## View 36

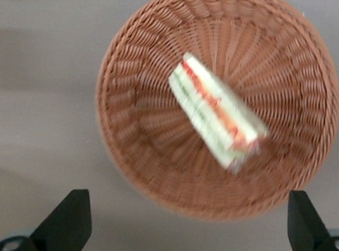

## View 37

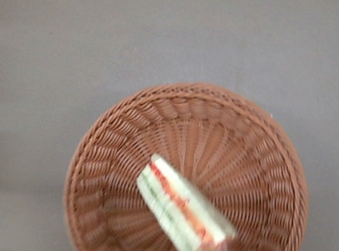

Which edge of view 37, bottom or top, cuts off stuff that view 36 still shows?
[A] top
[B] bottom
[B]
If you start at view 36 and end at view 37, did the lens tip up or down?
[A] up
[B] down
[A]
